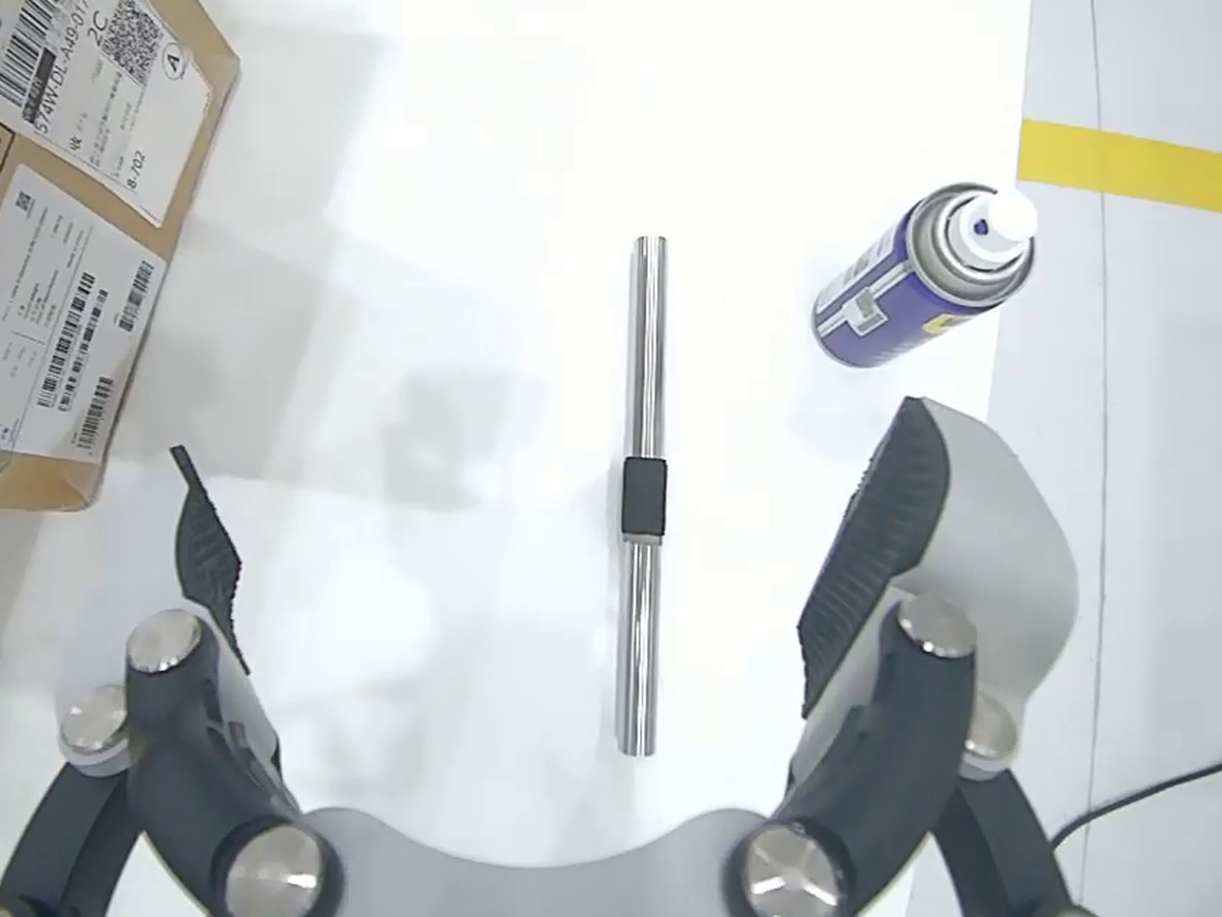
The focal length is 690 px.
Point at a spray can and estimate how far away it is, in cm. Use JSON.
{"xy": [917, 280], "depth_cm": 23.4}
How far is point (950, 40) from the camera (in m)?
0.34
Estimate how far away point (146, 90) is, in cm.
28.0
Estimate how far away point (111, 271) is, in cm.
28.6
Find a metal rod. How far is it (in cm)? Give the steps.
Pixel: (643, 364)
Edge pixels: (633, 755), (652, 237)
Size in pixels = sqrt((652 - 633)^2 + (755 - 237)^2) = 518 px
Physical size ≈ 22.5 cm
Depth = focal length * physical size / size in pixels = 690 * 22.5 / 518 = 30.0 cm
